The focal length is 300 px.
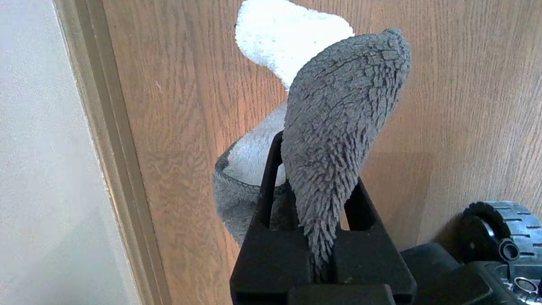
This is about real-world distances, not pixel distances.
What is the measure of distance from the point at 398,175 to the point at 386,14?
0.26 metres

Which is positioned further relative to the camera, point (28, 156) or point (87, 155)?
point (87, 155)

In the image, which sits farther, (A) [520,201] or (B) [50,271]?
(A) [520,201]

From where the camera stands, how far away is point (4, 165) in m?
0.29

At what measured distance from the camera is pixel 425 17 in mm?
404

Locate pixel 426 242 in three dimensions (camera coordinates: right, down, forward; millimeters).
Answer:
(292, 169, 553)

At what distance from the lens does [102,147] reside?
0.43m

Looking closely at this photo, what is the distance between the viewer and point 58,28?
35.1cm

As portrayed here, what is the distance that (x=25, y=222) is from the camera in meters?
0.32

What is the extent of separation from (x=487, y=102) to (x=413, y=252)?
0.27 meters

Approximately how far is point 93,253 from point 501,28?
648 mm

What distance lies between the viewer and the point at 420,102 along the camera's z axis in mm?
451

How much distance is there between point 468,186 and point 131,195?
0.56 metres

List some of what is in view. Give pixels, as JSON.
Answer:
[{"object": "grey terry cloth", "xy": [340, 121]}]

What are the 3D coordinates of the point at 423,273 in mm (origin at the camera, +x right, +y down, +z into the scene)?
(218, 173, 423)

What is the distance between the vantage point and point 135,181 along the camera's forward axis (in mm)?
506

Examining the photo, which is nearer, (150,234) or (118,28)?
(118,28)

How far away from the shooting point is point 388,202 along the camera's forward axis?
1.722ft
